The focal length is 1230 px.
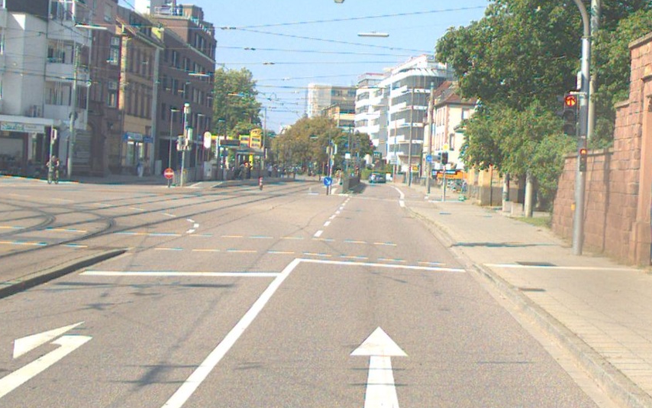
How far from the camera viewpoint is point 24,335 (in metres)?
11.6

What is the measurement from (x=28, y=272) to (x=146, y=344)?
5895mm

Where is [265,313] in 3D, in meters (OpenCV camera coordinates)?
(-0.64, 1.11, 13.36)

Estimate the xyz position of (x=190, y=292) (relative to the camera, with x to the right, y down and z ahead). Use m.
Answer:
(-1.63, 1.02, 15.34)

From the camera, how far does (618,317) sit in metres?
12.4

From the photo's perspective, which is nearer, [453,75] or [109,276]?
[109,276]

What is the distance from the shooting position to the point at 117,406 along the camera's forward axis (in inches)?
325

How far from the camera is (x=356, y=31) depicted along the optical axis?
223 ft

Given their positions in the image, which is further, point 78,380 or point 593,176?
point 593,176

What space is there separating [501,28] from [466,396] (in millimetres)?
28687

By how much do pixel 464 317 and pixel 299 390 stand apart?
16.0 ft

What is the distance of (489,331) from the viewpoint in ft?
39.6

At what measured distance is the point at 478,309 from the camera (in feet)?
46.8

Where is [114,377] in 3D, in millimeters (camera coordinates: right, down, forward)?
(-1560, 1222, 9431)

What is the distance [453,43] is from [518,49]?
278 cm

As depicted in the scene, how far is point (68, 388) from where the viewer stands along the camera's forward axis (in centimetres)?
887

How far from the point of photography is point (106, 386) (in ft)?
29.6

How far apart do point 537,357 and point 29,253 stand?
469 inches

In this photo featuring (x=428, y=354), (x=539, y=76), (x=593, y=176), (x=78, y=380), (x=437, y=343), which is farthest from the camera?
(x=539, y=76)

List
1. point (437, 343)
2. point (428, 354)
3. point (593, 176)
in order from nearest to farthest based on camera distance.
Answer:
point (428, 354), point (437, 343), point (593, 176)

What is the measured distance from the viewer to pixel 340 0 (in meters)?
52.3

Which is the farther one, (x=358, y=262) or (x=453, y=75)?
(x=453, y=75)

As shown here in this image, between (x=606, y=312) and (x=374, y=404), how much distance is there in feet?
16.9
